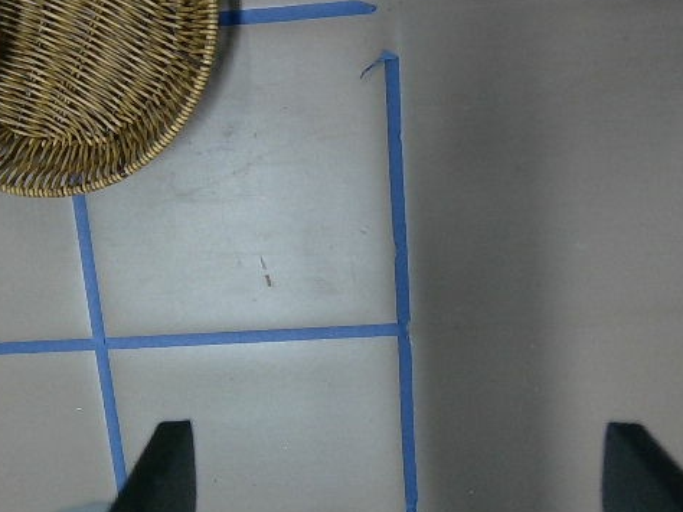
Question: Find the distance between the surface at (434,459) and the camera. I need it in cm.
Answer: 55.5 centimetres

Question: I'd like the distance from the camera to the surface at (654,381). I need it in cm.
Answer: 52.7 centimetres

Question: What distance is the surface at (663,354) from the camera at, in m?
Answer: 0.520 metres

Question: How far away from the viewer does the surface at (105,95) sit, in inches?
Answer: 18.7 inches

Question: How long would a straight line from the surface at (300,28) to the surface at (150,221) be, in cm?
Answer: 18.2 centimetres

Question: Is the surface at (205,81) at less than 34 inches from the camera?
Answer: yes

